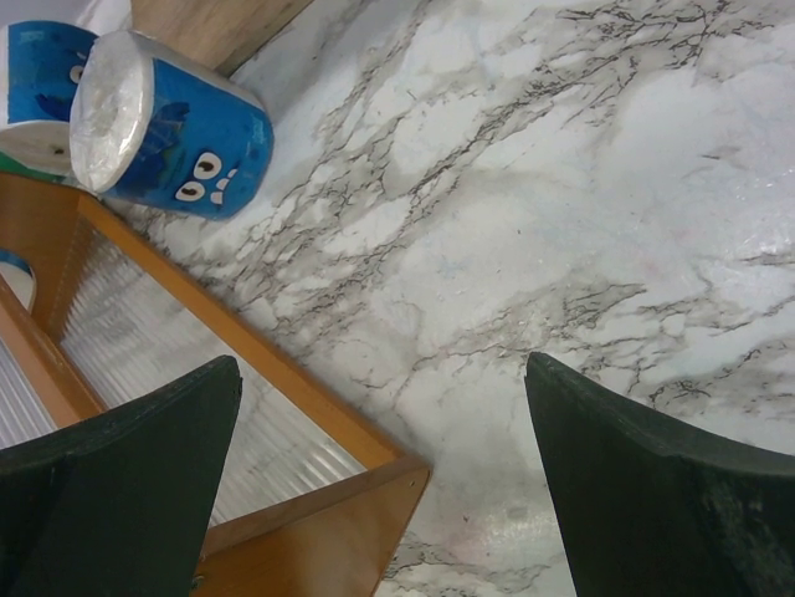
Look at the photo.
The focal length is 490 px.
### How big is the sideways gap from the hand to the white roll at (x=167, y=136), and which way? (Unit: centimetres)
14.5 cm left

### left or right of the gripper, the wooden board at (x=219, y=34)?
left

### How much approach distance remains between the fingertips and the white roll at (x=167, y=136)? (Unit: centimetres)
20.7 cm

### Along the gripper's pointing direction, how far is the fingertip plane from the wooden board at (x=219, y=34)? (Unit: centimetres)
36.0 cm

